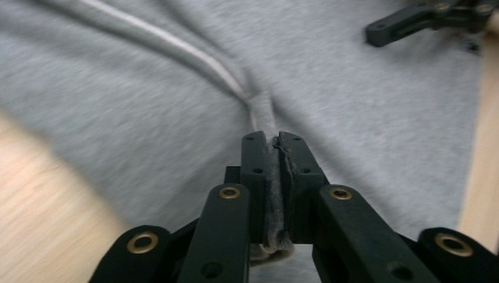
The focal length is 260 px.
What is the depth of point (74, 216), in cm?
11.6
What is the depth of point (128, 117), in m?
0.123
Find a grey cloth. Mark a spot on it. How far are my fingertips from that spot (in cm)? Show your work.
Where the fingertips would meet: pixel (272, 156), depth ≈ 11.2 cm
Grey cloth: pixel (139, 114), depth ≈ 12.6 cm
Forward = object depth - fingertip depth = 12.6 - 11.2 = 1.4 cm
Right of the fingertips ≈ -6.4 cm
Down from the fingertips ≈ -1.9 cm
Total distance = √(forward² + right² + down²) = √(1.4² + (-6.4)² + (-1.9)²) = 6.8 cm
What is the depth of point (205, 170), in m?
0.125
